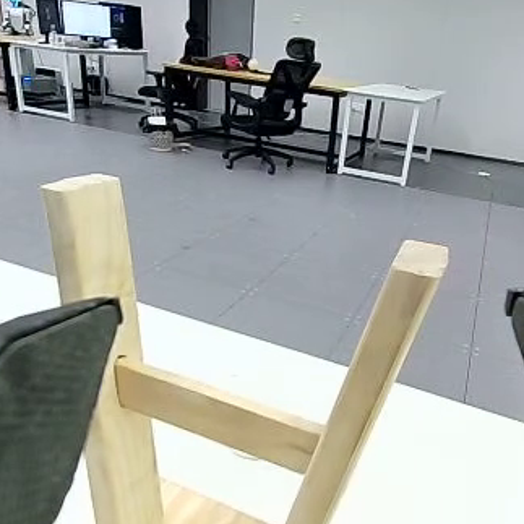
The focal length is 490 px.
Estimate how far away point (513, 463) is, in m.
0.384
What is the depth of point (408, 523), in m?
0.330
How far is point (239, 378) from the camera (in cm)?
44.2
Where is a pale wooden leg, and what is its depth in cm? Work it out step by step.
Location: (417, 270)
Edges: (331, 415), (369, 432)
Size in pixels = sqrt((369 - 331)^2 + (432 - 415)^2) = 42 px
Physical size: about 1.4 cm
Distance from the camera = focal length * physical size / size in pixels = 490 * 1.4 / 42 = 16.3 cm
